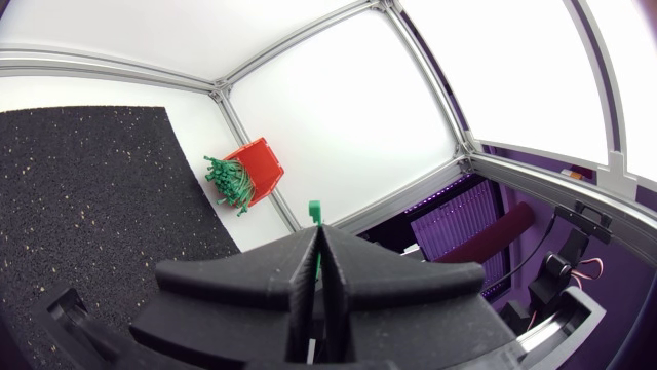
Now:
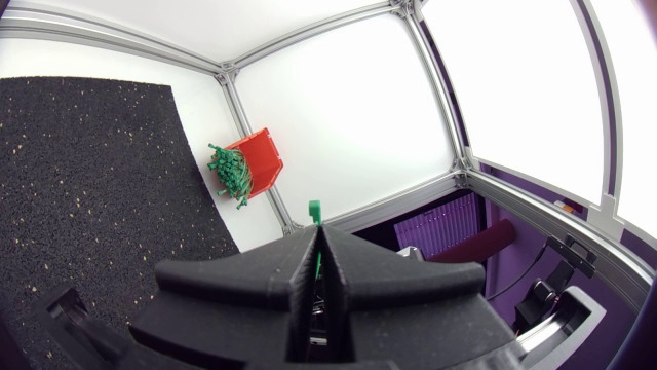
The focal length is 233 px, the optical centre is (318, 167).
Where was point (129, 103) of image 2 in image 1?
[125, 125]
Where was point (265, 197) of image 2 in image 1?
[270, 205]
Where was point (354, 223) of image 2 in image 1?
[364, 221]
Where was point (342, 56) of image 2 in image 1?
[329, 58]
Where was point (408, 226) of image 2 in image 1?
[425, 222]
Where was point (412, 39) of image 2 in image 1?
[395, 31]
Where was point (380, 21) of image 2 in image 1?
[362, 18]
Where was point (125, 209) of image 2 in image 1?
[127, 220]
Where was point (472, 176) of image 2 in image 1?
[476, 159]
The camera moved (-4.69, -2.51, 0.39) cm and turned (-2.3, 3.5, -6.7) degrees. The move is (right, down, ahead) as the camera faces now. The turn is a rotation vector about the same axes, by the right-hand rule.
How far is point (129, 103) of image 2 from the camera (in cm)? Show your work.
Same point in image 1: (125, 125)
Lens distortion: too large to triangulate
Depth ≈ 31.2 cm
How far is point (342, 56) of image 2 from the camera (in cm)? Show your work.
Same point in image 1: (329, 58)
Lens distortion: too large to triangulate
Depth ≈ 78.4 cm
